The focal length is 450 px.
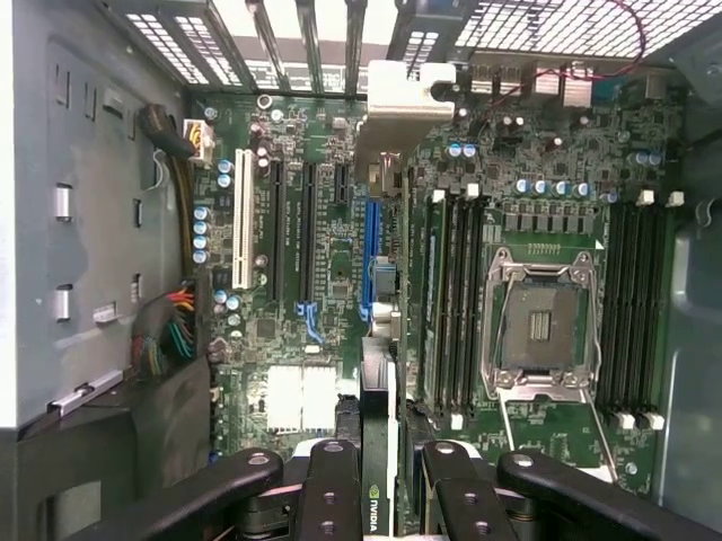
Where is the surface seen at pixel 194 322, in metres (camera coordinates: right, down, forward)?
(-0.099, 0.028, 0.266)

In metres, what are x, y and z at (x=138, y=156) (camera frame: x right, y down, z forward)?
(-0.113, -0.061, 0.224)

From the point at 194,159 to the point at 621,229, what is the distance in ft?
0.910

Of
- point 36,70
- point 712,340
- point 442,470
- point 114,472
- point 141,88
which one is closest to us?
point 442,470

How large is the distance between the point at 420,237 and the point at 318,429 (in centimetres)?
14.4

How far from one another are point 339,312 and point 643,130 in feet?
0.779

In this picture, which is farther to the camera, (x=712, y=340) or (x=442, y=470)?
(x=712, y=340)

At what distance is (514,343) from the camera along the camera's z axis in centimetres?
29.8

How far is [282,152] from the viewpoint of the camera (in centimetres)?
28.5

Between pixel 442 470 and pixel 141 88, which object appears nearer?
pixel 442 470

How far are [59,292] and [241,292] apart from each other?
12.7 centimetres

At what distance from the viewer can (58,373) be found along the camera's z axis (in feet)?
0.544

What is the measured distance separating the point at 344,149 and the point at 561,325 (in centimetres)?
18.6

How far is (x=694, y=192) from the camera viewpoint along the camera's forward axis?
286mm

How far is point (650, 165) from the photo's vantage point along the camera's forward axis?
0.291m

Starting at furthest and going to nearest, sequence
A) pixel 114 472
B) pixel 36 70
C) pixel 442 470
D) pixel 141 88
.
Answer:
pixel 141 88
pixel 114 472
pixel 36 70
pixel 442 470

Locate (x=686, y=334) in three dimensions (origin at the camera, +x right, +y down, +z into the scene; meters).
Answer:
(0.216, 0.039, 0.290)

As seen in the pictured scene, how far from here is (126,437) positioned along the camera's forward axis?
17.4cm

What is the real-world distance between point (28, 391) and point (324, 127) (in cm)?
21.1

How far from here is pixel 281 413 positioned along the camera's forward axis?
0.292m

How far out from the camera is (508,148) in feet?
0.952

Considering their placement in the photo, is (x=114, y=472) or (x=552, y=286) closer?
(x=114, y=472)

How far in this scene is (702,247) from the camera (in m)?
0.282
